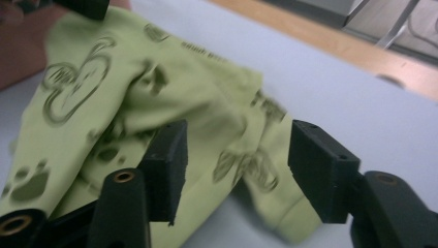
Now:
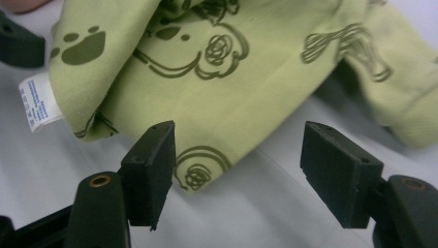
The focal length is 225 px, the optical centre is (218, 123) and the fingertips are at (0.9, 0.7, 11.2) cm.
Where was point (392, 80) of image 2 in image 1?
[276, 189]
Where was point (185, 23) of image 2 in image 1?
[124, 143]
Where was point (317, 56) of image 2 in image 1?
[224, 175]
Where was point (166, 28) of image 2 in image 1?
[107, 149]
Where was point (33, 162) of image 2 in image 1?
out of view
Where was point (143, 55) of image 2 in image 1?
[85, 176]
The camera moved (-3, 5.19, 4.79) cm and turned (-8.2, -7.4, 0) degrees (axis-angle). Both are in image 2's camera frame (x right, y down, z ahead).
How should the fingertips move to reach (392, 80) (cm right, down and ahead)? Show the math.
Match in image 1: (276, 189)
Lens distortion: small
Without the rotation = (276, 189) rotated by (8.2, 7.4, 0) degrees = (306, 157)
Parallax in x = 306 - 392 = -86 px
Pixels from centre = 306 - 218 = 88 px
Depth = (focal length × move right - pixels from centre × move ahead) / parallax = (225 × (-3) - 88 × 4.79) / (-86) = (-675 - 421.52) / (-86) = -1096.52 / (-86) = 12.8 cm
Right of the camera = (x - centre x) × depth / focal length = (392 - 218) × 12.8 / 225 = 9.9 cm
Down from the camera = (y - centre y) × depth / focal length = (80 - 123) × 12.8 / 225 = -2.4 cm
From the fingertips = (right, down, depth) - fingertips = (9.9, -2.4, 12.8) - (0.9, 0.7, 11.2) = (9.0, -3.1, 1.6) cm
If I closed now, would that point be between the fingertips? no
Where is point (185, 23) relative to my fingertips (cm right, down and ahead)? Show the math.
Match in image 1: (124, 143)
Lens distortion: small
Without the rotation = (124, 143) rotated by (8.2, 7.4, 0) degrees = (157, 111)
Parallax in y = 111 - 23 = 88 px
Pixels from centre = 111 - 123 = -12 px
Depth = (focal length × move down - pixels from centre × move ahead) / parallax = (225 × 5.19 - (-12) × 4.79) / 88 = (1167.75 - (-57.48)) / 88 = 1225.23 / 88 = 13.9 cm
Right of the camera = (x - centre x) × depth / focal length = (185 - 218) × 13.9 / 225 = -2.0 cm
Down from the camera = (y - centre y) × depth / focal length = (23 - 123) × 13.9 / 225 = -6.2 cm
From the fingertips = (right, down, depth) - fingertips = (-2.0, -6.2, 13.9) - (0.9, 0.7, 11.2) = (-2.9, -6.9, 2.7) cm
If I closed now, would that point be between the fingertips? no
